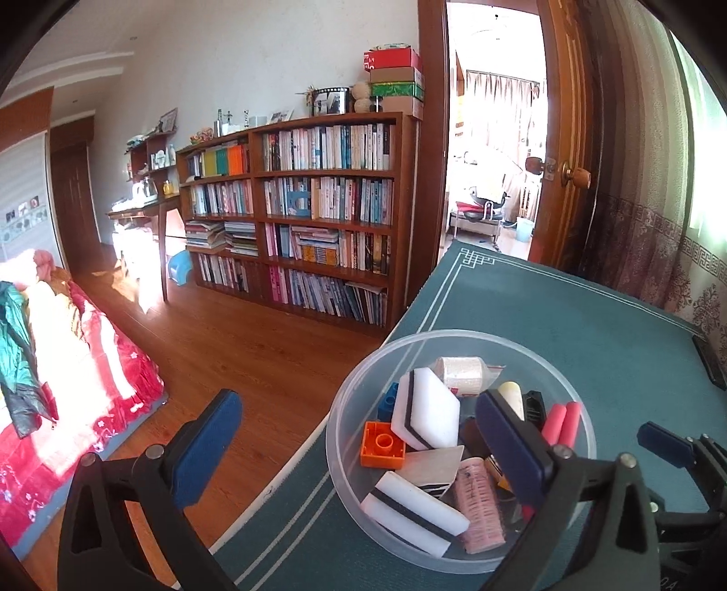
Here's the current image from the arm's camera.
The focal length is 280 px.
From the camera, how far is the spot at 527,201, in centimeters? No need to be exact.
307 centimeters
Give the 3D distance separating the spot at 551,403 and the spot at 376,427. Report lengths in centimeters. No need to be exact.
17 centimeters
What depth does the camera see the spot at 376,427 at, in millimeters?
199 millimeters
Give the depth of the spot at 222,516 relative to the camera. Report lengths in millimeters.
648 millimeters
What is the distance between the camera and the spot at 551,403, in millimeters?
206 millimeters
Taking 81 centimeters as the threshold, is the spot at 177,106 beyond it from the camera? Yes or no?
yes
